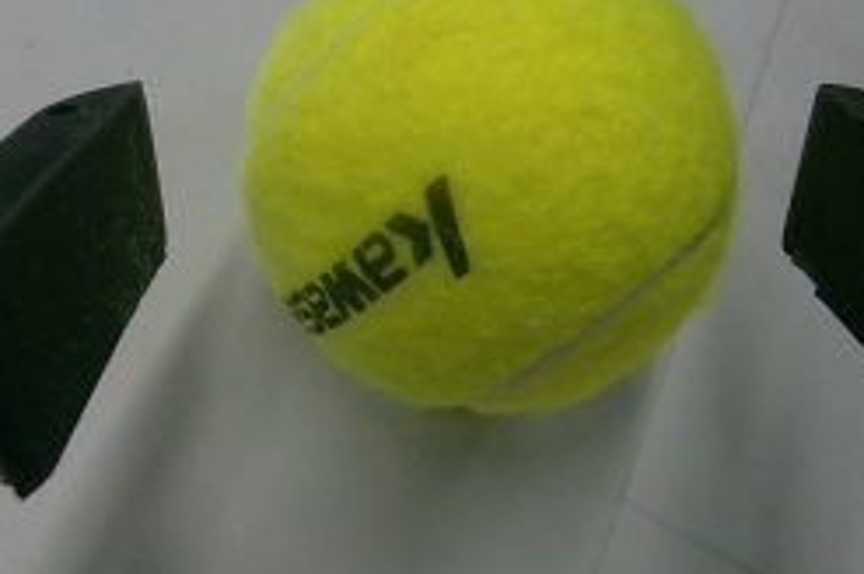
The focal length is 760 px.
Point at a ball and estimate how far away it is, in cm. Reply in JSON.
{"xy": [491, 166], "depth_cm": 7.6}
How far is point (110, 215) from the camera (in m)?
0.09
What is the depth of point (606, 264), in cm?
7.8
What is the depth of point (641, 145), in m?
0.08
